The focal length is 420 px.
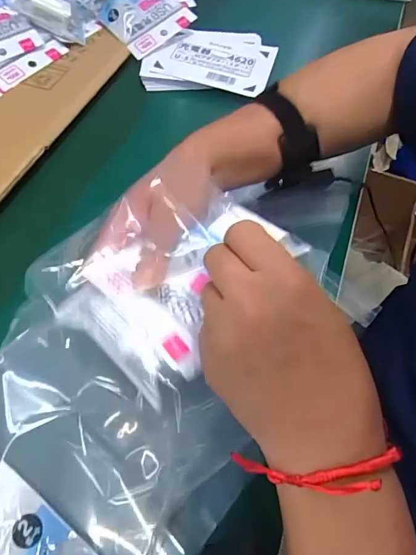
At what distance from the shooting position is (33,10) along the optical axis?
1.547 ft

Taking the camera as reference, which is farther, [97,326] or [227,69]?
[227,69]

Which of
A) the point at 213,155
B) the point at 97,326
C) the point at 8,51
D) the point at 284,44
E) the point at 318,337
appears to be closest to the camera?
the point at 318,337

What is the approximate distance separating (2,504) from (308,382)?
191mm

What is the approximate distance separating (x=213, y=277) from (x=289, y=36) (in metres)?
0.601

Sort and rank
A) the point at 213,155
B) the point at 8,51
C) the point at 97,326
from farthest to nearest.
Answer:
the point at 8,51, the point at 213,155, the point at 97,326

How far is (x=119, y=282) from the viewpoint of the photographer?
10.53 inches

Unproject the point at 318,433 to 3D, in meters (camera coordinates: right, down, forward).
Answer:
(0.049, 0.068, 0.189)

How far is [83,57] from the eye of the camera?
1.629 ft

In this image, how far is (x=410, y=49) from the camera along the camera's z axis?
0.325 metres

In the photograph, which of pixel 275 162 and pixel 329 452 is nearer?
pixel 329 452

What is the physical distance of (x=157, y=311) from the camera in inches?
10.36

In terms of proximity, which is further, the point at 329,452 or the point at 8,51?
the point at 8,51

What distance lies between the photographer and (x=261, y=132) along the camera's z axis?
324 mm

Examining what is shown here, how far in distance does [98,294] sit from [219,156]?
14.4 centimetres

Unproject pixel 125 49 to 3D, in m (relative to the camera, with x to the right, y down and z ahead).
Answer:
(-0.104, -0.286, 0.504)

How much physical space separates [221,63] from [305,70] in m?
0.199

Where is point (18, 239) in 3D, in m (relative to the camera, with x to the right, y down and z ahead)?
(-0.181, -0.036, 0.393)

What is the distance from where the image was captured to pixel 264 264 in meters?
0.201

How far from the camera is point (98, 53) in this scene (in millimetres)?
503

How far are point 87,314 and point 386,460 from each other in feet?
0.576

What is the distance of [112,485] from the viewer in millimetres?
274

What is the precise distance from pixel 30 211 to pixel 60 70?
19.7cm
